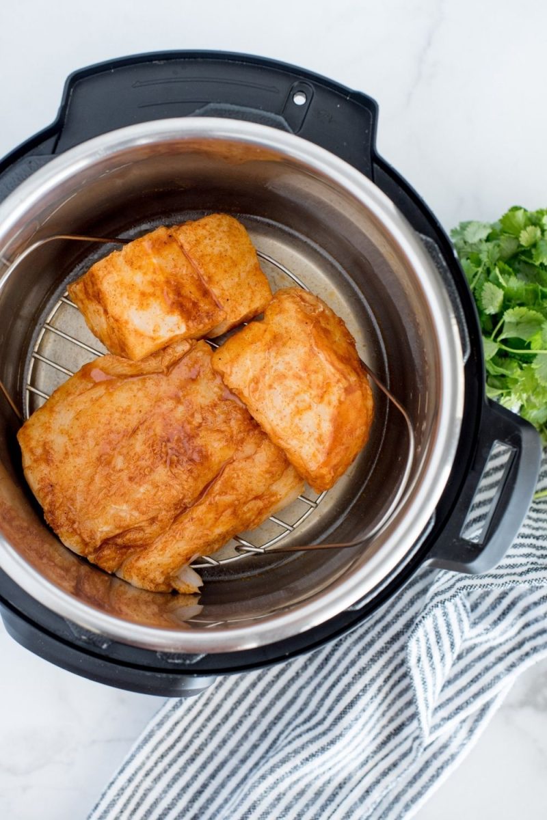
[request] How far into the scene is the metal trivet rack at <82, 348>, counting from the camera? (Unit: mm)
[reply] about 612 mm
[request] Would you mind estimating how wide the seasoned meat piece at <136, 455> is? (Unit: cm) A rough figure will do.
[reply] about 11 cm
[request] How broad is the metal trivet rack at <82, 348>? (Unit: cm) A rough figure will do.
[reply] about 18 cm
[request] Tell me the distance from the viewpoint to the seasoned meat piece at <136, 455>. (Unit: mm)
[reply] about 558 mm
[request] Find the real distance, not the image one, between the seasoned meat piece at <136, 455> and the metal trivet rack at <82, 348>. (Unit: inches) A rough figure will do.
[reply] about 3 in
